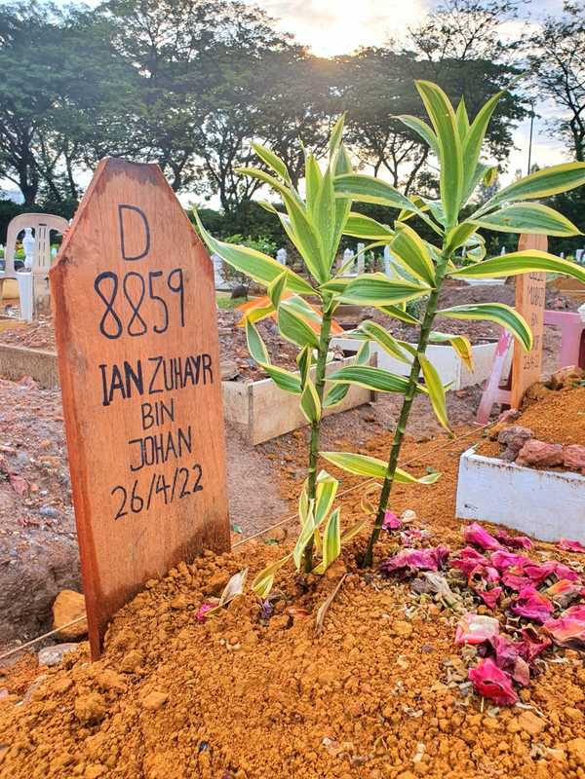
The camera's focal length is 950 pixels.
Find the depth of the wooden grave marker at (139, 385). 109.4 cm.
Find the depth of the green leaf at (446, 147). 98.2 cm.
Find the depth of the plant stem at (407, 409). 106.4 cm.
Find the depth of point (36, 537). 163.1 cm.
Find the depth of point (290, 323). 105.4 cm.
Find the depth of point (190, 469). 117.1 cm.
